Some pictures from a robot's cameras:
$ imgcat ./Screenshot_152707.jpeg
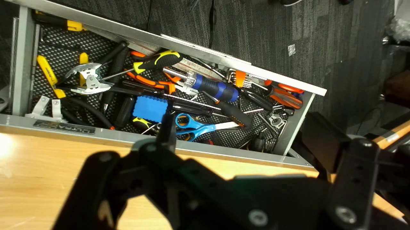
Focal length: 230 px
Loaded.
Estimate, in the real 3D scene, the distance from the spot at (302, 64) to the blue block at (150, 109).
1171 mm
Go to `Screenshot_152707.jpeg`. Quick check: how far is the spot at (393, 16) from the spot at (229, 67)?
1528 mm
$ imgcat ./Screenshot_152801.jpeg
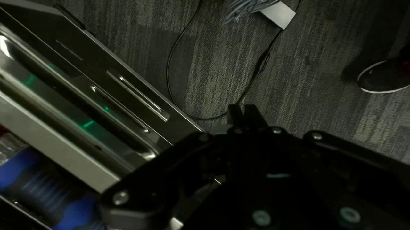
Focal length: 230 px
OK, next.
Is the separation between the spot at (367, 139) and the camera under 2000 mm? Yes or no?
yes
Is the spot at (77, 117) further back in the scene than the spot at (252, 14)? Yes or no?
no
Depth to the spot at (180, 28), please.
828 mm
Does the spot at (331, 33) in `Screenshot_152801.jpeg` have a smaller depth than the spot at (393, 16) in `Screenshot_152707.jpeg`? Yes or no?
yes
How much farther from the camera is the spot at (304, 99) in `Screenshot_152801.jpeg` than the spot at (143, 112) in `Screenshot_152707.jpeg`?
438 mm
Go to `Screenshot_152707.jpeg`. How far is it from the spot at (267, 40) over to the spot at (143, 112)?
999 mm
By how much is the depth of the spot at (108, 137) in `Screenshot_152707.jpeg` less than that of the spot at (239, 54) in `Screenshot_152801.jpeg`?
437 mm
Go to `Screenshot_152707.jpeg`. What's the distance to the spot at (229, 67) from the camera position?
465 mm
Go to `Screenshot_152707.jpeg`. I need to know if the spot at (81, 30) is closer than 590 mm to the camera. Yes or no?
yes
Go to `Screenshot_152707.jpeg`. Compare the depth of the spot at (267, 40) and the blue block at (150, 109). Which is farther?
the spot at (267, 40)
